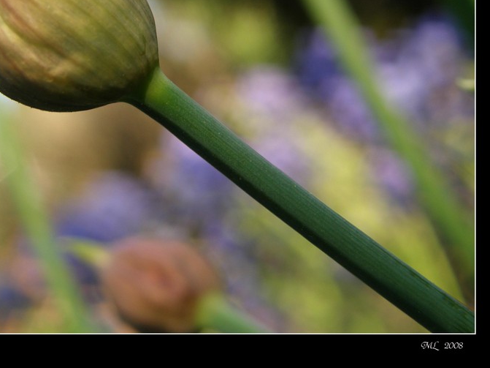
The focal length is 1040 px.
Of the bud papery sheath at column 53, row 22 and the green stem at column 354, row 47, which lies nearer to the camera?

The bud papery sheath.

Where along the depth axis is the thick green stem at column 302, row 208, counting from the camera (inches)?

5.8 inches.

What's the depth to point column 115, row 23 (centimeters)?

15.0 centimeters.

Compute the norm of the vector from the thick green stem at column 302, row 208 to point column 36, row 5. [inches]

1.9 inches.

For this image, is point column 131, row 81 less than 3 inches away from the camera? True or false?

False.

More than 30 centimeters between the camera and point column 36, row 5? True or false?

False.

